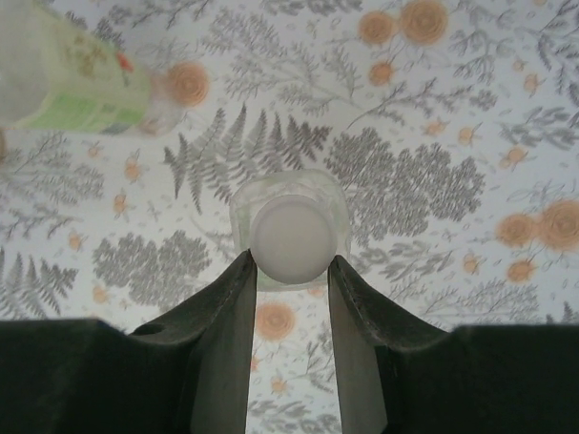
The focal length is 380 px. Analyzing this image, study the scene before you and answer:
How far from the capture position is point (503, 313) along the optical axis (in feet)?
1.139

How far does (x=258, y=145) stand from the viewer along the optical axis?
346 mm

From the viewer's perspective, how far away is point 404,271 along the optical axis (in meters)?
0.350

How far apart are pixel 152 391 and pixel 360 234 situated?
30.8cm

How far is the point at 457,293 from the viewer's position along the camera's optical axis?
348 millimetres

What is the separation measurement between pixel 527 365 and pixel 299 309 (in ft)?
1.122

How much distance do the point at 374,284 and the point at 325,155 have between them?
130 millimetres

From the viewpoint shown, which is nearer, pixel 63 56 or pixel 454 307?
pixel 63 56

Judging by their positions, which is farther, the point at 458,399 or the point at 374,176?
the point at 374,176

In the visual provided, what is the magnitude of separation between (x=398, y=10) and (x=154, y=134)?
241 millimetres

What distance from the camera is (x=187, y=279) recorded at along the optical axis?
1.220ft

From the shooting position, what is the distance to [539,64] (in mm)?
313

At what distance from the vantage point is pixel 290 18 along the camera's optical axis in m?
0.327

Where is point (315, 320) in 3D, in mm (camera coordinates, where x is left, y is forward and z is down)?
(-25, 366, 101)

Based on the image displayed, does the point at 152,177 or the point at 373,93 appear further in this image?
the point at 152,177

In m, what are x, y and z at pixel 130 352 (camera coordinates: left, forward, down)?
(0.019, 0.045, 0.016)

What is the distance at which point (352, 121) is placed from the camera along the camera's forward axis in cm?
33.5

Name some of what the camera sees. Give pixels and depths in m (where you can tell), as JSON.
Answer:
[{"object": "green bottle", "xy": [277, 190]}, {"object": "pale bottle", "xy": [67, 80], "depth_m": 0.194}]
